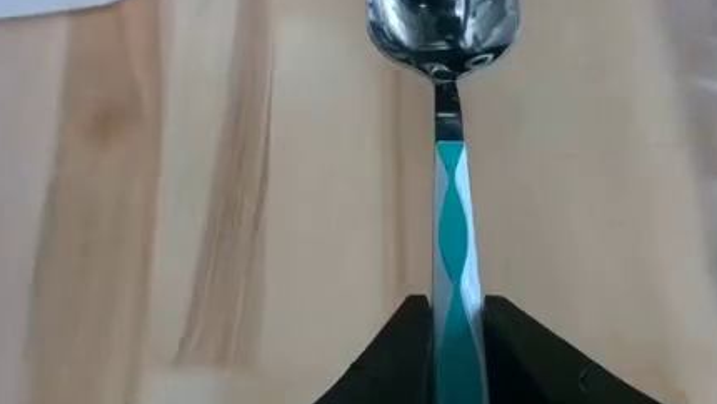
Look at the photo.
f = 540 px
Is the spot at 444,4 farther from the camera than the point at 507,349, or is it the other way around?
The spot at 444,4 lies farther out.

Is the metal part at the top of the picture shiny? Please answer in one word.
Yes

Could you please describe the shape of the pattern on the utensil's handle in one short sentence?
The pattern is a chain of long, diamond-like shapes with wavy edges.

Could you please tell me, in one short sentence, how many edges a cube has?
A cube has twelve edges.

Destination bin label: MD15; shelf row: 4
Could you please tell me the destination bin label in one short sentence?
The destination bin label is MD15.

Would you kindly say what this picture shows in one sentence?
A metal spoon with a teal and white patterned handle is between two black gripper fingers above a light wooden surface.

